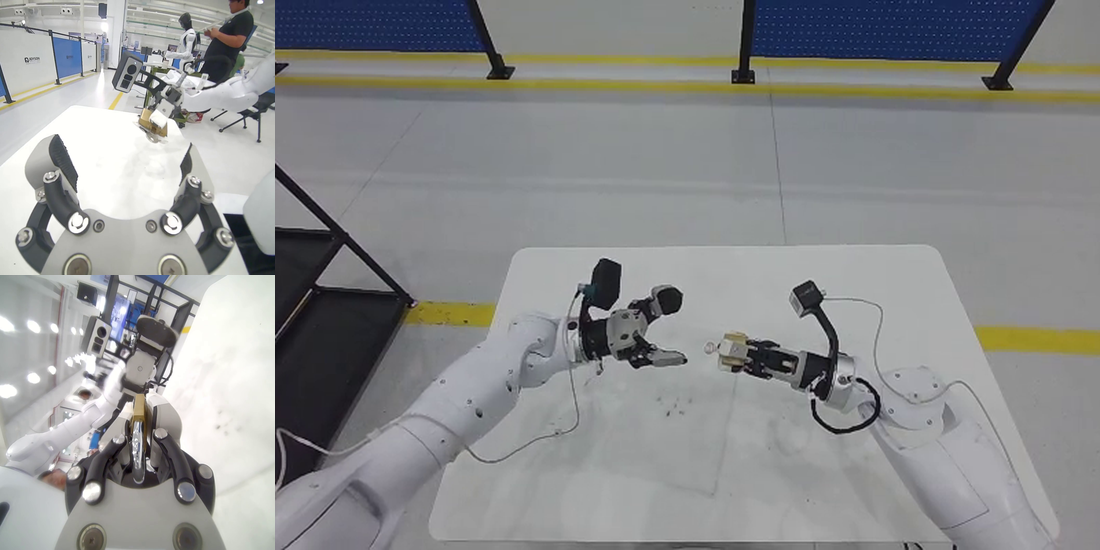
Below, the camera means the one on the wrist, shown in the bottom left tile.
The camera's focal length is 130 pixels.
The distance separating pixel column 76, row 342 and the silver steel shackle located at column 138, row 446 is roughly 6.3 metres.
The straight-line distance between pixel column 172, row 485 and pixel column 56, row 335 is 5.7 metres.
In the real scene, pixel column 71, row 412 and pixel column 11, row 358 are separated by 2.6 metres, point to point.
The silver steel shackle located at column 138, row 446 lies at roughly 0.1 metres from the camera.
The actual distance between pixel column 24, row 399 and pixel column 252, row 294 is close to 5.3 metres.
